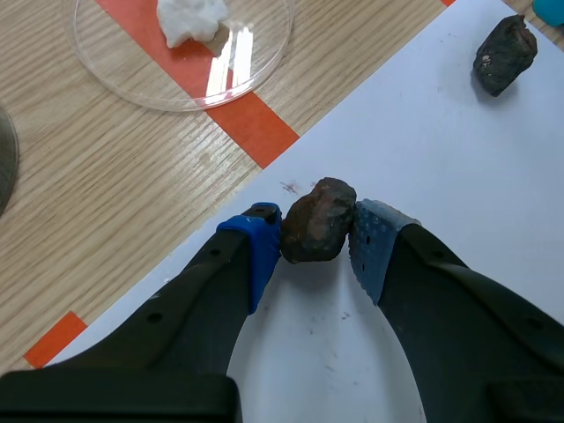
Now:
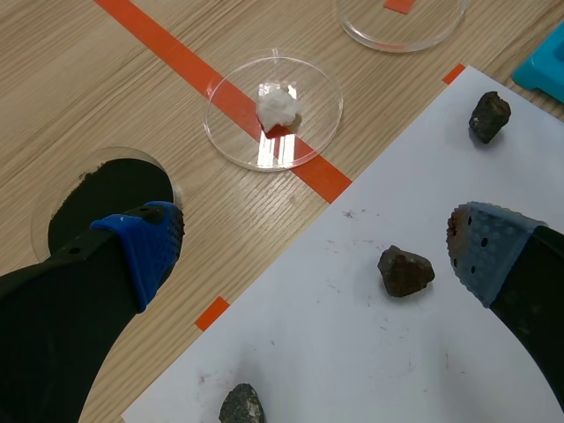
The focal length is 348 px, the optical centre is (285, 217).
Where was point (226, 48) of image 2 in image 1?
out of view
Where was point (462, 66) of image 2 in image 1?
out of view
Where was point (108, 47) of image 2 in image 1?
out of view
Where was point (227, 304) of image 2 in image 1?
[84, 325]
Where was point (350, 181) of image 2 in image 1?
[296, 136]
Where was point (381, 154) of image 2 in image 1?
[345, 99]
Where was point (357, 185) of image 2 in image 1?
[305, 143]
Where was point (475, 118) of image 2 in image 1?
[485, 56]
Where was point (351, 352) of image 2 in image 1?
[278, 404]
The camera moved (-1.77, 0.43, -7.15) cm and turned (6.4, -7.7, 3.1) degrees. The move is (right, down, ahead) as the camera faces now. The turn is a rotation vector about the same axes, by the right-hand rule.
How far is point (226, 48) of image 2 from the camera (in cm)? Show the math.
Match in image 1: out of view, so can't triangulate
Depth by eye ≈ 25.2 cm
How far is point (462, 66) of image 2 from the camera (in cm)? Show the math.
Match in image 1: out of view, so can't triangulate
Depth by eye ≈ 23.0 cm
